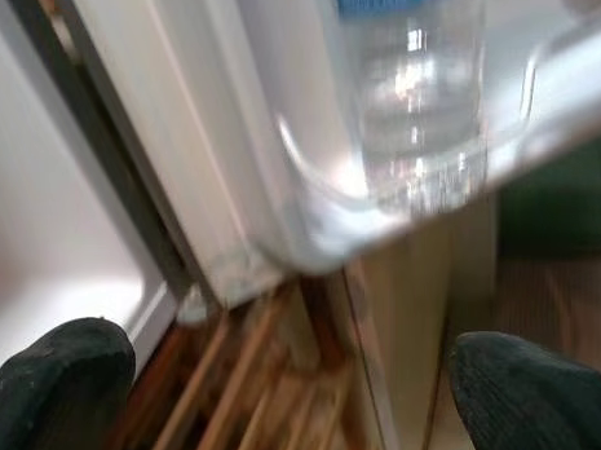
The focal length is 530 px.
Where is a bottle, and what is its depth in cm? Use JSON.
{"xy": [411, 36], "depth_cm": 21.5}
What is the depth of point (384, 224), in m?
0.269
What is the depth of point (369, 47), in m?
0.221
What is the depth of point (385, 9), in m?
0.207
